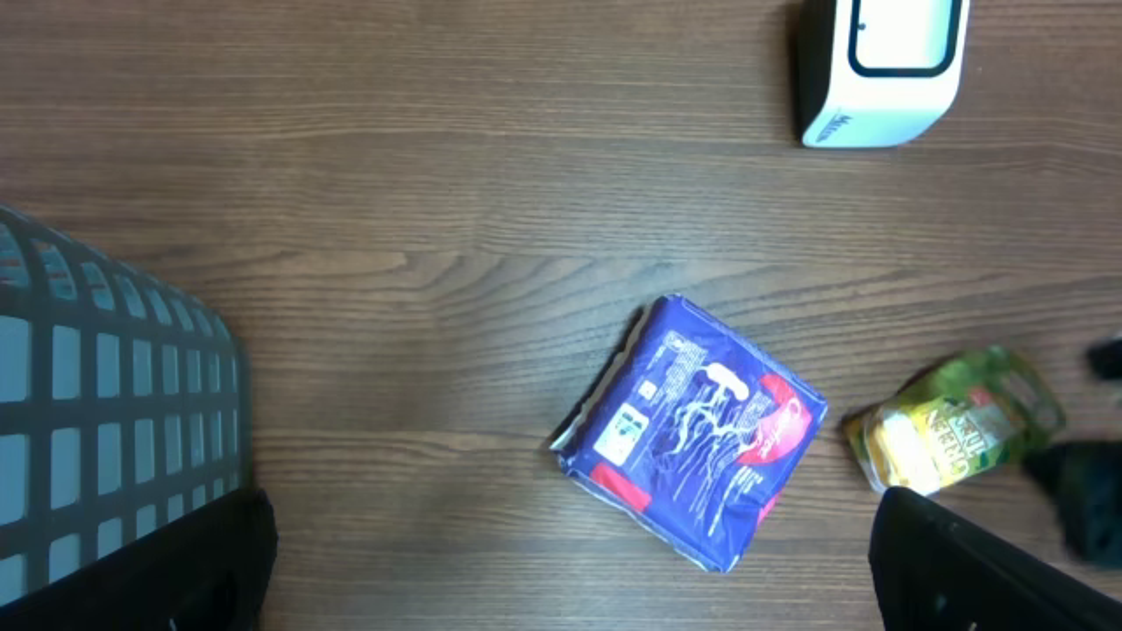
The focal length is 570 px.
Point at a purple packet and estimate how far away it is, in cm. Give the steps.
Location: (684, 444)
Opposite edges: (634, 518), (752, 346)
Span in pixels = sqrt((752 - 634)^2 + (518 - 346)^2) = 209 px
True span: about 12.5 cm
Distance from the camera = focal length * true span / span in pixels = 570 * 12.5 / 209 = 34.1 cm
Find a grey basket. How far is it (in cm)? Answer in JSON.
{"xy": [123, 358], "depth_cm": 23.1}
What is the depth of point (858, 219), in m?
0.42
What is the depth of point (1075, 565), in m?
0.41
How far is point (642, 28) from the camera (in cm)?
43.1
